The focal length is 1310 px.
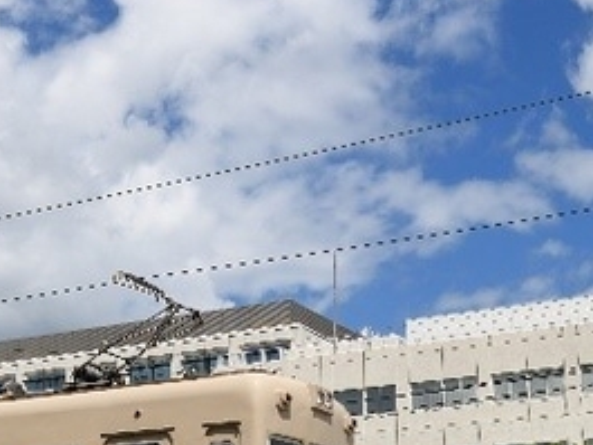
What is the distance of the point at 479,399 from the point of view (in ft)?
211

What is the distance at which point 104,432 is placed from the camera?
14837 millimetres

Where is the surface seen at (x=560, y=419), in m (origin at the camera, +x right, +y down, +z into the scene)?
(12.25, 9.22, 61.84)

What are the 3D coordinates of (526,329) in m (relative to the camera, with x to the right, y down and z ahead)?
(11.21, 5.30, 64.93)

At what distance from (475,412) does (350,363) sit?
7780 mm

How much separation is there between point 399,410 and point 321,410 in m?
51.3

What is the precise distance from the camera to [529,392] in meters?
63.1

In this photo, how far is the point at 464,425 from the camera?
210ft

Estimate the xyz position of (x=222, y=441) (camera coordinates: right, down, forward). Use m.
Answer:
(-0.81, 2.42, 14.31)

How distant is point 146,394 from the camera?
1487 cm

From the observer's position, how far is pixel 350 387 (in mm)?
68195

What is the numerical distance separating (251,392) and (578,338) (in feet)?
164

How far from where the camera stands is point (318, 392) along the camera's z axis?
15905 mm

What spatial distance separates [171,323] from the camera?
59.1ft

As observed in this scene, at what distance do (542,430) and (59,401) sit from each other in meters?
49.5

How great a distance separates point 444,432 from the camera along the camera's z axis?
212 feet

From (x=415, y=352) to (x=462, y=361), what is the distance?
2.73 m
